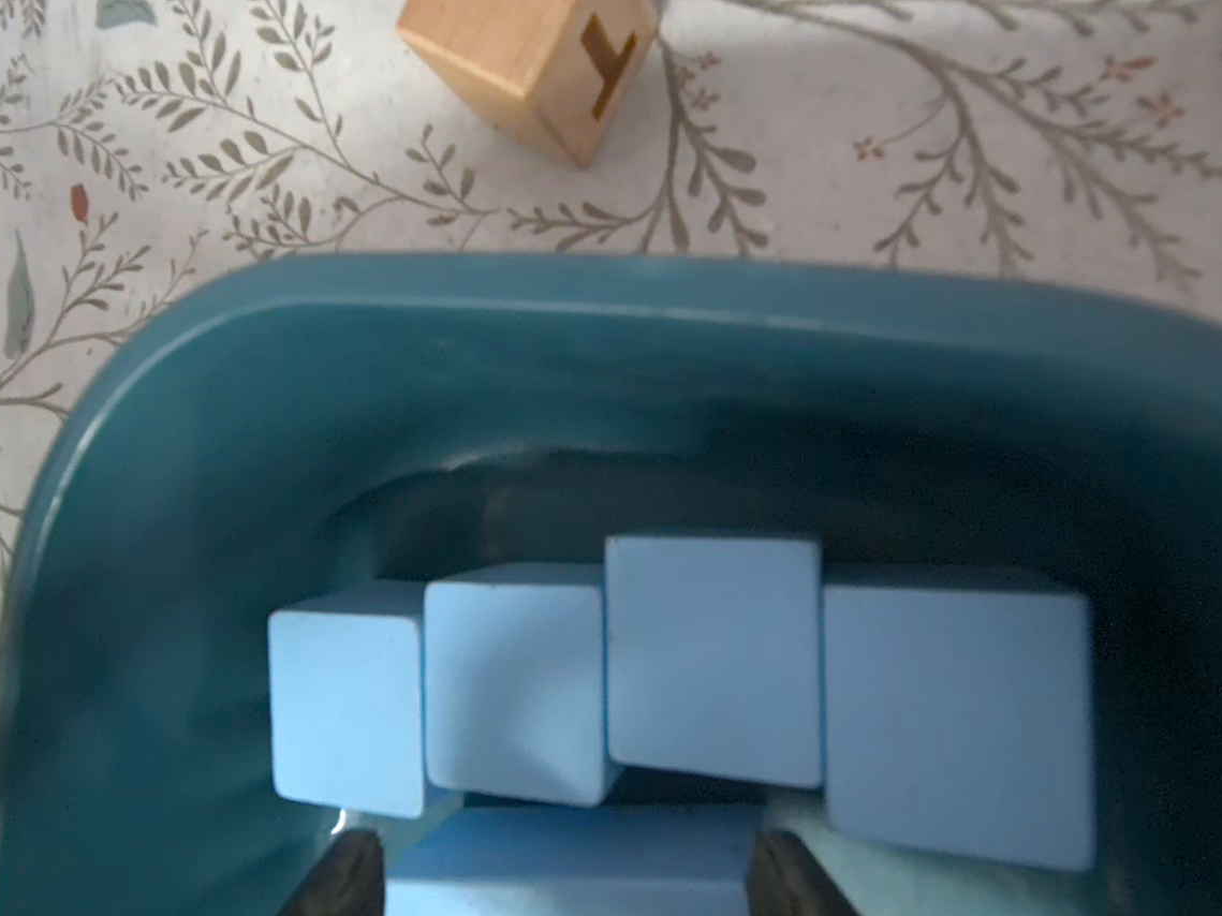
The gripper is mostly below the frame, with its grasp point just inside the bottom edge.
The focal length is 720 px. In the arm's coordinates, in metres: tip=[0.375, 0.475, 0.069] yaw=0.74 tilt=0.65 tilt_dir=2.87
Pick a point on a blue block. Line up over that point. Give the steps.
Blue block: pixel (564, 911)
Where the gripper would land: (604, 838)
Gap right in the picture ≈ -0.004 m
Gap up in the picture ≈ -0.009 m
Picture right, in the arm's axes = (cos(yaw), sin(yaw)) = (cos(0.74), sin(0.74)) = (0.738, 0.674)
Picture up, in the arm's axes = (-sin(yaw), cos(yaw)) = (-0.674, 0.738)
Move = gap right × picture right + gap up × picture up = -0.004 × (0.738, 0.674) + (-0.009) × (-0.674, 0.738) = (0.003, -0.009) m
Target = tip + move = (0.375, 0.475) + (0.003, -0.009) = (0.378, 0.466) m
Length of the move = √(0.003² + (-0.009)²) = 0.009 m
Lined up to begin with (within 0.02 m)? 0.009 < 0.02, so yes
